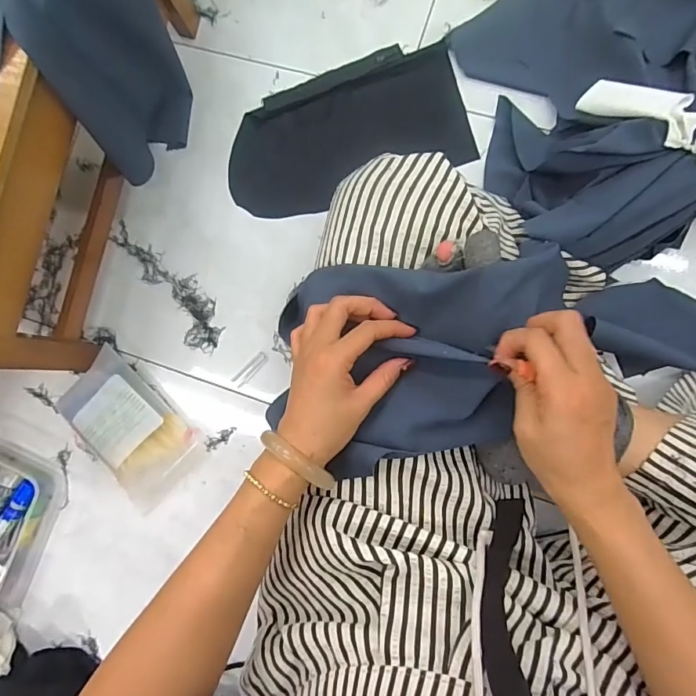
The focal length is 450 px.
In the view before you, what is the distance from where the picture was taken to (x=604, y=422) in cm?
29.8

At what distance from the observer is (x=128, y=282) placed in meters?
0.57

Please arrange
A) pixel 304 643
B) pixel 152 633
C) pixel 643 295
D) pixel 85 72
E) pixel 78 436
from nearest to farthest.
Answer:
pixel 152 633
pixel 304 643
pixel 85 72
pixel 643 295
pixel 78 436

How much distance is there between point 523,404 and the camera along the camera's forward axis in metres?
0.32

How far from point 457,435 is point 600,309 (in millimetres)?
246

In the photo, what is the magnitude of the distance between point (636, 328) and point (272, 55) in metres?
0.53

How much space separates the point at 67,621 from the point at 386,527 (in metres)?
0.47

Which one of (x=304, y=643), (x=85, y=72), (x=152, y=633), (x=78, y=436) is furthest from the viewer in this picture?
(x=78, y=436)

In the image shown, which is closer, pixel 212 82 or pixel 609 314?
pixel 609 314

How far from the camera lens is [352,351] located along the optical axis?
0.34 metres

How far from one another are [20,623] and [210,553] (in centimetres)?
43.0

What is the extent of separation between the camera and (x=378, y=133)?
0.55m

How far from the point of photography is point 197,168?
56.1 centimetres

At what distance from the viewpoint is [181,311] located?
1.819 ft

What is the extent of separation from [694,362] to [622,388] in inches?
3.53

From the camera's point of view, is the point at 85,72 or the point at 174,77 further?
the point at 174,77

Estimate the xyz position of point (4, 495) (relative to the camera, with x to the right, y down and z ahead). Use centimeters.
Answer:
(-41.0, 17.6, 53.7)

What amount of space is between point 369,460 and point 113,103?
0.43 m

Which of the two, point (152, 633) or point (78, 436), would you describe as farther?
point (78, 436)

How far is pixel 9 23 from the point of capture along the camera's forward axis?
0.35m

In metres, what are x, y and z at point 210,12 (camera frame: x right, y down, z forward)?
(-0.174, -0.425, 0.569)

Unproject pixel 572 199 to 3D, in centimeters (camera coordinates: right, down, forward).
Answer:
(22.7, -15.0, 45.7)

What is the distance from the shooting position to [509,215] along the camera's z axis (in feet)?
1.55
